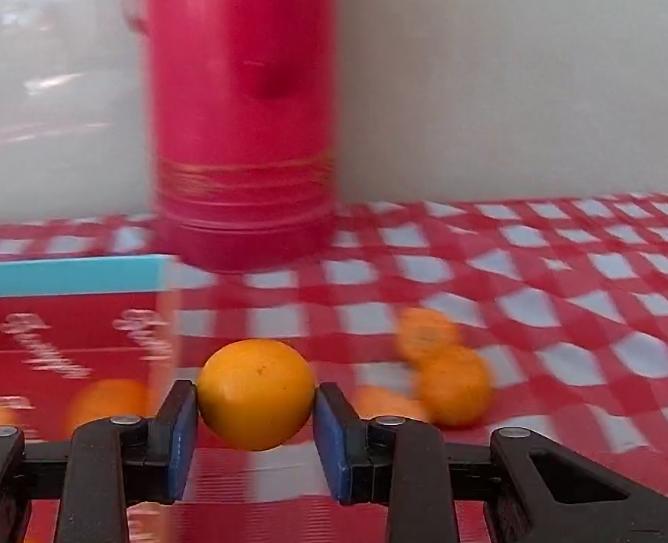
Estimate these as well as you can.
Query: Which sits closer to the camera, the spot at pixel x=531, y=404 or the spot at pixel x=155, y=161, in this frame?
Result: the spot at pixel x=531, y=404
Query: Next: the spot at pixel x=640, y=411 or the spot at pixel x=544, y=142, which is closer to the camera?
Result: the spot at pixel x=640, y=411
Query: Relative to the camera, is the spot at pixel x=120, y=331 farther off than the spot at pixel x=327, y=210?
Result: nope
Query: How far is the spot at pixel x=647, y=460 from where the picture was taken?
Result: about 22.4 cm
